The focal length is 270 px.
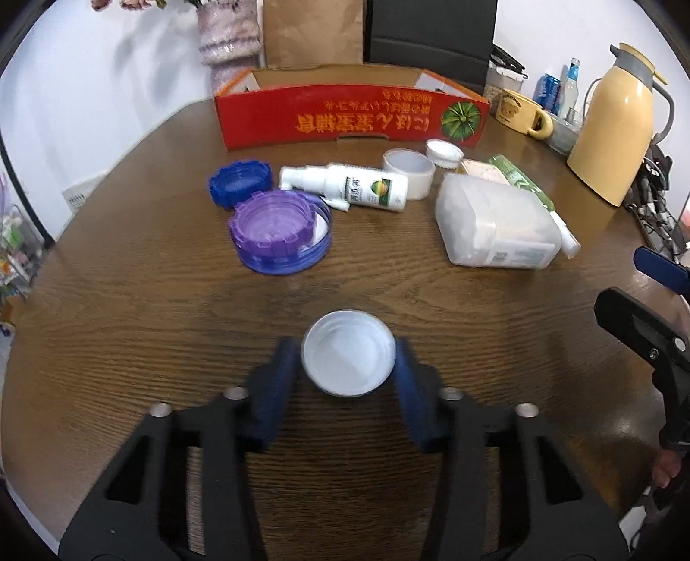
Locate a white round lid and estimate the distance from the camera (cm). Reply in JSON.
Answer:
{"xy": [348, 359], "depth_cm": 11.2}

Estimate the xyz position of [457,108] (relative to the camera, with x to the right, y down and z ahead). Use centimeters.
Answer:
(13.5, -19.5, 25.0)

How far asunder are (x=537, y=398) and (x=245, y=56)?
24.66 inches

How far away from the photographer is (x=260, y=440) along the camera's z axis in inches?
2.47

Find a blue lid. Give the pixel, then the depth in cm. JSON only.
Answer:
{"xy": [239, 184], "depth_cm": 19.3}

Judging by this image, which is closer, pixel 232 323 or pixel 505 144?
pixel 232 323

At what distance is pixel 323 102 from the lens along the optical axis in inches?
9.27

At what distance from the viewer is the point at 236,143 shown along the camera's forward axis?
0.257m

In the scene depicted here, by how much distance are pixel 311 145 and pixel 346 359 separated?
0.239 m

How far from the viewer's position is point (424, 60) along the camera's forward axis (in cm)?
37.3

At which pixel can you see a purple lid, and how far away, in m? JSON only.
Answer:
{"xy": [276, 227], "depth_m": 0.155}

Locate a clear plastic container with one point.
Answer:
[495, 230]

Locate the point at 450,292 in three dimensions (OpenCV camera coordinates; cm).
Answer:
(6.5, 1.2, 15.2)

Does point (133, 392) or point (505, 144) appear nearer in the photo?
point (133, 392)

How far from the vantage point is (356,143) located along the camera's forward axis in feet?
0.892

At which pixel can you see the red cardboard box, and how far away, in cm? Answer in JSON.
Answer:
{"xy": [349, 121], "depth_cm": 25.7}

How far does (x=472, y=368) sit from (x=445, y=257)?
0.253 ft

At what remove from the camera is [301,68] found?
0.358 metres

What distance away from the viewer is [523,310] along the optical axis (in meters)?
0.144

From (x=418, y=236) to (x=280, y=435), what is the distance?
0.151 meters

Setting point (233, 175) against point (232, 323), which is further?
point (233, 175)

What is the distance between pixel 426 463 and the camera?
9.3 cm

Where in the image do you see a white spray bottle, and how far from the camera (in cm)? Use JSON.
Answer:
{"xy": [357, 187], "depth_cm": 17.9}
